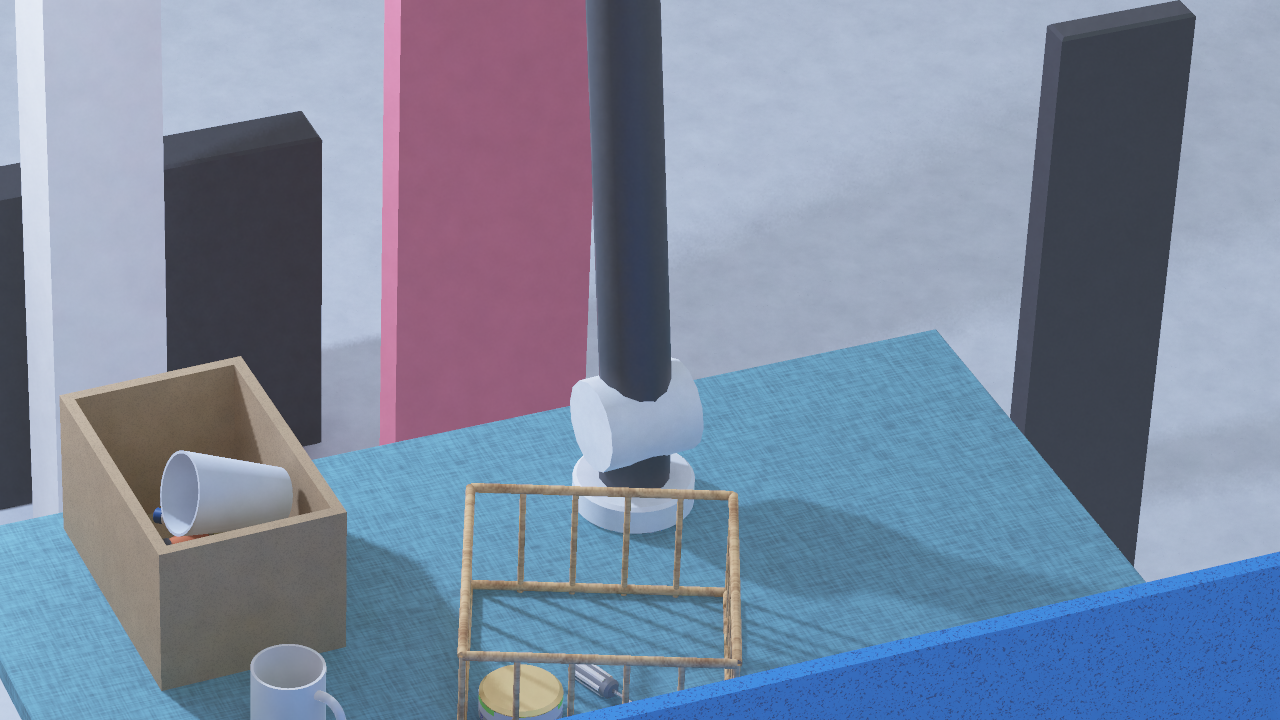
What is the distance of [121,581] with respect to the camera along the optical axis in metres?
5.233

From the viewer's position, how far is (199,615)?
5147 mm

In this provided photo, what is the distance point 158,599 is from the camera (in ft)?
16.792

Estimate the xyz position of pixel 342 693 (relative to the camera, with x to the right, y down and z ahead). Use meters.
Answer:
(-0.301, 0.337, 5.186)

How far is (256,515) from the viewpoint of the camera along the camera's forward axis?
520.3 centimetres

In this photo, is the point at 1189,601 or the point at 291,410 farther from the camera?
the point at 291,410

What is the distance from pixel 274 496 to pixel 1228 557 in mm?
2028

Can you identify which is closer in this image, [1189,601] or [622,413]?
[1189,601]

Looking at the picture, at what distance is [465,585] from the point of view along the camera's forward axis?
5119 mm

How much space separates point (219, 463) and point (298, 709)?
0.284 m

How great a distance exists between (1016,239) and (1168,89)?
1.315 m

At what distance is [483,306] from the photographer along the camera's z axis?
254.61 inches

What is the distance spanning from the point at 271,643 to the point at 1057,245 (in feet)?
4.741

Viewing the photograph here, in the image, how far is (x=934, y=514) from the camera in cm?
548.2

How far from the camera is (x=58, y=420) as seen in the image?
6563mm

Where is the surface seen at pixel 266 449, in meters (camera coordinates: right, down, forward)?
(-0.387, 0.093, 5.322)

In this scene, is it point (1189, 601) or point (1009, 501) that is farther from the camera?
point (1009, 501)
